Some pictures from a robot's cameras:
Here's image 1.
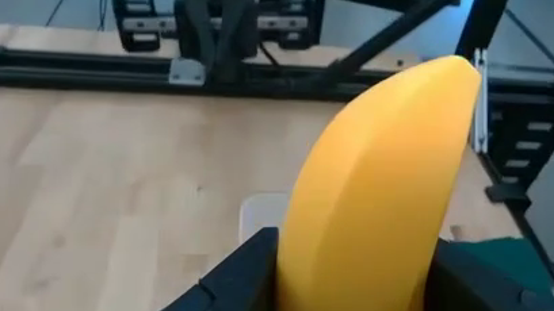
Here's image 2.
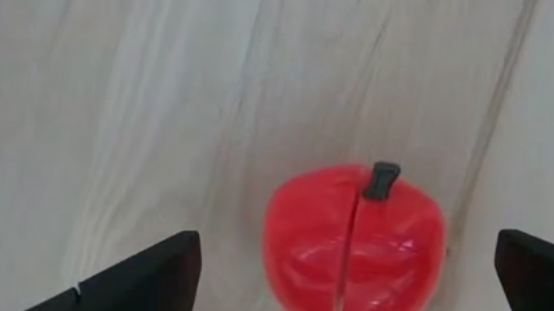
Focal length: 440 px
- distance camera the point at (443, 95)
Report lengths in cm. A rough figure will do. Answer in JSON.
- {"value_cm": 16}
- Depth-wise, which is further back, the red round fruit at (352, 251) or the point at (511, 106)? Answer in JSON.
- {"value": "point at (511, 106)"}
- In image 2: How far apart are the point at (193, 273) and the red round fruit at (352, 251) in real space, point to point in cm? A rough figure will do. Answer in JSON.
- {"value_cm": 4}
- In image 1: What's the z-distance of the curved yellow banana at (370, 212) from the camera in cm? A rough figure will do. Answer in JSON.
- {"value_cm": 7}
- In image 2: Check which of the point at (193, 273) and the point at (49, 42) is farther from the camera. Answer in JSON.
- {"value": "point at (49, 42)"}
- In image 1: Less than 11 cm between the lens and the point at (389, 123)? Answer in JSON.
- {"value": true}
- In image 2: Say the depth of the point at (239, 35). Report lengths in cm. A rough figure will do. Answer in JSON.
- {"value_cm": 16}
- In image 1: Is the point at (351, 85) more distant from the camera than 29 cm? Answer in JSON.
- {"value": true}
